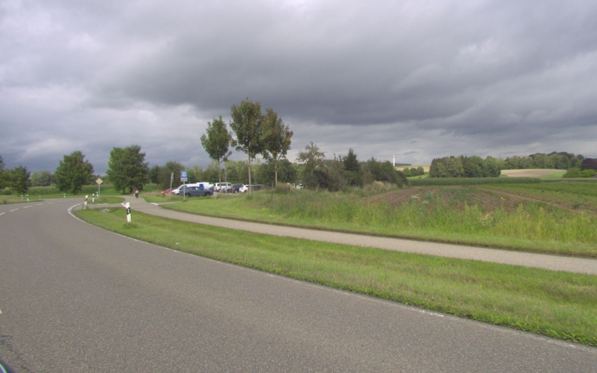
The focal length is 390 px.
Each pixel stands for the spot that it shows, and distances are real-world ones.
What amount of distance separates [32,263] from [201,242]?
153 inches

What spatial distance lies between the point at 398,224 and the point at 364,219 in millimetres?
1779

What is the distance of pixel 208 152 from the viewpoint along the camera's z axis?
34.2m

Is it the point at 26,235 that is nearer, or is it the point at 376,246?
the point at 376,246

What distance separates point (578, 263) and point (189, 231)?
12529 mm

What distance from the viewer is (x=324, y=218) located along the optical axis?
1738 cm

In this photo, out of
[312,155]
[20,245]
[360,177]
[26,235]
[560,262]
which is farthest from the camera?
[360,177]

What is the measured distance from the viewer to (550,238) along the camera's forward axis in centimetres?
1057

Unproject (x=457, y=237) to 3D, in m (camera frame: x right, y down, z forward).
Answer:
(4.80, 1.49, 11.58)

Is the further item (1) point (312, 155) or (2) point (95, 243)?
(1) point (312, 155)

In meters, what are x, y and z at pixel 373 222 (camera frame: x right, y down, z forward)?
(3.02, 1.40, 15.59)

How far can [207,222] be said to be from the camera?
65.8ft

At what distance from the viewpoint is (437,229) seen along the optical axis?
1293 cm

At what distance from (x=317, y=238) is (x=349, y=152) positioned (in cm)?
4715

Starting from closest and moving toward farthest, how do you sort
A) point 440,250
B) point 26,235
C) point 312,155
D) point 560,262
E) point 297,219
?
point 560,262, point 440,250, point 26,235, point 297,219, point 312,155

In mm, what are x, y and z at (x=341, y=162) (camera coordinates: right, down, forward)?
(5728, -3185, 52314)

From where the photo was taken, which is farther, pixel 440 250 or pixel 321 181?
pixel 321 181

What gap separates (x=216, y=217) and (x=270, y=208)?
11.8 feet

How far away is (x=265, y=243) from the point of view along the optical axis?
1164 cm

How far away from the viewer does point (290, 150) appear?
3544 cm

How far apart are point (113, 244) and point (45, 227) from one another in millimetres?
8402

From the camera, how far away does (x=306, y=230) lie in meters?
15.6

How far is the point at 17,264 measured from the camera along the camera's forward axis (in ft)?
27.9
